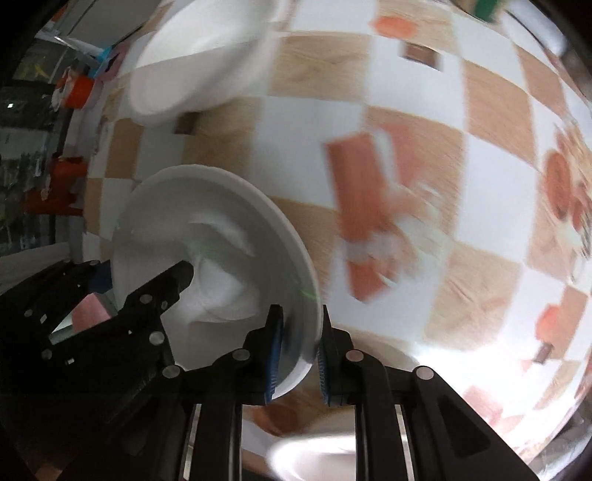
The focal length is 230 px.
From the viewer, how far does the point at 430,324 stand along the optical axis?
0.115 m

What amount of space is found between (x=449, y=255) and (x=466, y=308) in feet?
0.120

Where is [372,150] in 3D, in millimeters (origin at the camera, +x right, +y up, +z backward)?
(41, 56, -112)

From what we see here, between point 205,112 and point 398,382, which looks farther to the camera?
point 205,112

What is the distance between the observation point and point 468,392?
0.110m

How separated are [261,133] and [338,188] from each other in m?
0.060

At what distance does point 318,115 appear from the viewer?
0.117 meters

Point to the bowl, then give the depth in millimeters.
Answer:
(207, 229), 131 millimeters

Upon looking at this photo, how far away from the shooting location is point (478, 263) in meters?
0.102

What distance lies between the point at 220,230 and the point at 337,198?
2.77 inches

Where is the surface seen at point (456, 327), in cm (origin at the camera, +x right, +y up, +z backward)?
(9.9, -4.7, -11.0)

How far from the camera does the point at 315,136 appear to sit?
119 millimetres

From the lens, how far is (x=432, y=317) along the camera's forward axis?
114 millimetres

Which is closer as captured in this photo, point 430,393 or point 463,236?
point 430,393

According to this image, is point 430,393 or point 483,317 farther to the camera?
point 483,317

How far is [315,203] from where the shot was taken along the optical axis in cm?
12.5

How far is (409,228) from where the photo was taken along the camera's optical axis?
0.112 m

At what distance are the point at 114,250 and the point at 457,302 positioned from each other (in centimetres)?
22.1
